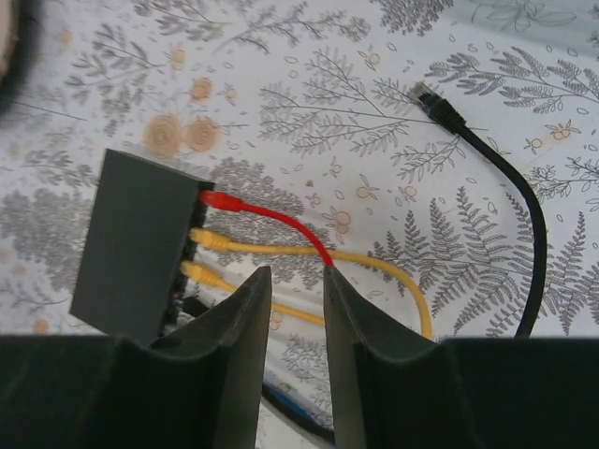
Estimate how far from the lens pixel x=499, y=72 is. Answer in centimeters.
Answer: 23.9
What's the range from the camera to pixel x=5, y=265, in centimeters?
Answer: 39.9
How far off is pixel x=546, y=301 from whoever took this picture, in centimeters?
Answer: 23.5
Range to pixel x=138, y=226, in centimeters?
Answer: 30.8
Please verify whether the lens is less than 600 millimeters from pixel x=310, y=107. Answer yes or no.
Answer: yes
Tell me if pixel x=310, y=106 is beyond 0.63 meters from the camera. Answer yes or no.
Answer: no
